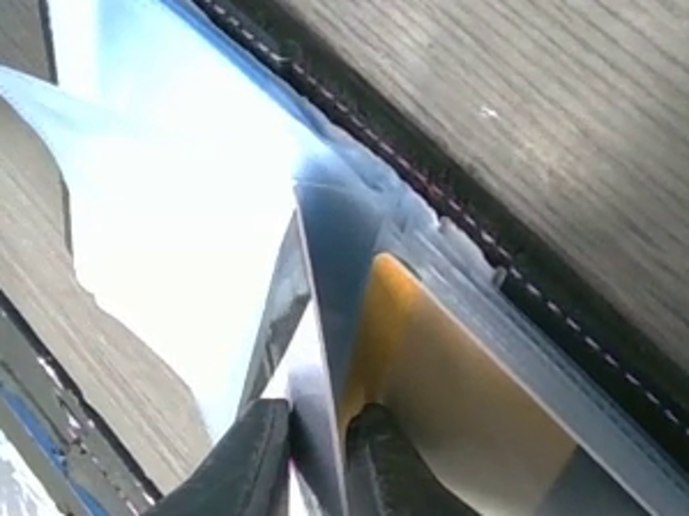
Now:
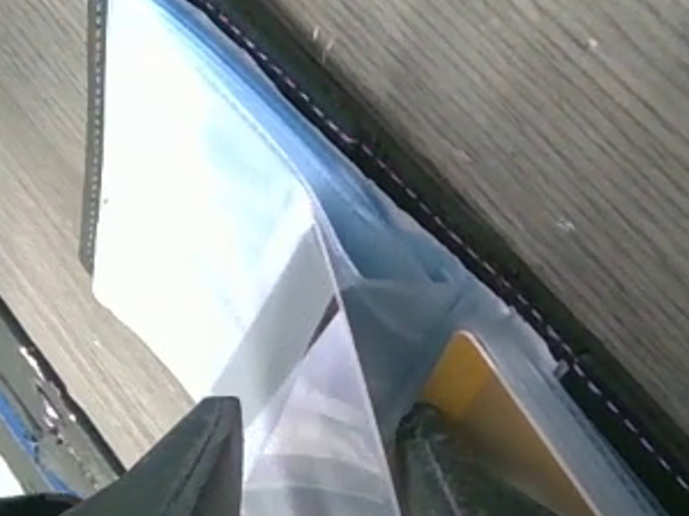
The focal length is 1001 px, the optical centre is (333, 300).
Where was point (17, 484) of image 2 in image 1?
[53, 504]
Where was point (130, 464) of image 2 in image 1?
[146, 464]
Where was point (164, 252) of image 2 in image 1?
[131, 216]
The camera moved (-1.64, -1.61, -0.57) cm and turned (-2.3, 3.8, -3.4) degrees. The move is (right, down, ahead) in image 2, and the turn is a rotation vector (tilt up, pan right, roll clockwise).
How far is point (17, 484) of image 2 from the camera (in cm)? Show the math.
Match in image 1: (53, 504)
Lens distortion: small
Corrected for the turn = (53, 504) rotated by (2.3, -3.8, 3.4) degrees = (-28, 447)
Parallax in x = -28 - 17 = -45 px
Pixels from centre = -28 - 333 = -361 px
Depth = (focal length * move right - pixels from centre * move ahead) / parallax = (1001 * (-1.64) - (-361) * (-0.57)) / (-45) = (-1641.64 - 205.77) / (-45) = -1847.41 / (-45) = 41.1 cm
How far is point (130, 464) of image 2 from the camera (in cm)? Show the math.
Match in image 1: (146, 464)
Lens distortion: small
Corrected for the turn = (146, 464) rotated by (2.3, -3.8, 3.4) degrees = (69, 412)
Parallax in x = 69 - 130 = -61 px
Pixels from centre = 69 - 333 = -264 px
Depth = (focal length * move right - pixels from centre * move ahead) / parallax = (1001 * (-1.64) - (-264) * (-0.57)) / (-61) = (-1641.64 - 150.48) / (-61) = -1792.12 / (-61) = 29.4 cm
